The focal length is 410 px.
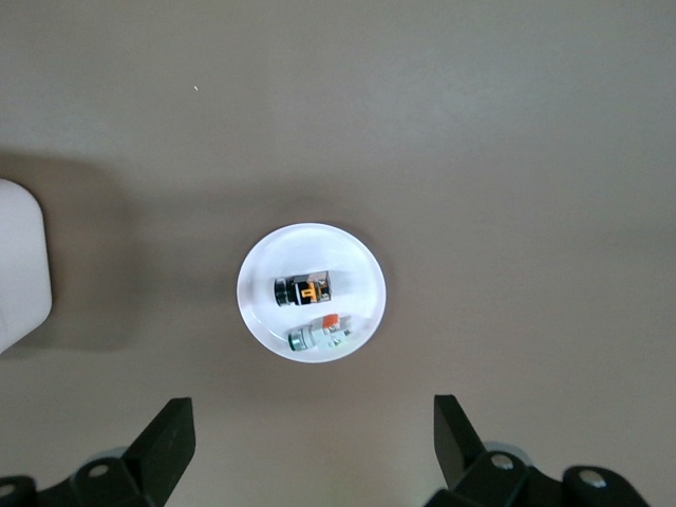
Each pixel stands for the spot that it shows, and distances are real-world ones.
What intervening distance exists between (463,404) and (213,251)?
39.2 centimetres

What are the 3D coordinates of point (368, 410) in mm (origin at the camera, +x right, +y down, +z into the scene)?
(39, 216, 567)

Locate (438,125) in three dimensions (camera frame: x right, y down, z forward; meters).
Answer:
(0.113, -0.149, 0.467)

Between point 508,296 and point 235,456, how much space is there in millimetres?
448

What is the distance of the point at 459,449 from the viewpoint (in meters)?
0.114

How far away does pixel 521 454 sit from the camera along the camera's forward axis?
1.896 feet

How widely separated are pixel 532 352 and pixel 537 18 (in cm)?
39.8

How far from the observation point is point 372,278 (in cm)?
50.8

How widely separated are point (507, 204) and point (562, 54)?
0.171 m

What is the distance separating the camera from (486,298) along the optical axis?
0.519 meters

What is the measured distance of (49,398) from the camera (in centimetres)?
58.0

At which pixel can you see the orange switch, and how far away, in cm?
(302,290), 48.5 cm

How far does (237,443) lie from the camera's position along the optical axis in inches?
23.18

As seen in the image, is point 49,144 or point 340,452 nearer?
point 49,144

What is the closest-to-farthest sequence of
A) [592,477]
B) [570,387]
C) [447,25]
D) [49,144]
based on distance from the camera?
[592,477] → [447,25] → [49,144] → [570,387]

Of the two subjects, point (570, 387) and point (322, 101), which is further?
point (570, 387)

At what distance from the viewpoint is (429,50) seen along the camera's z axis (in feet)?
1.465

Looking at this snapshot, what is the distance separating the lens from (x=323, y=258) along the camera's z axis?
0.507m
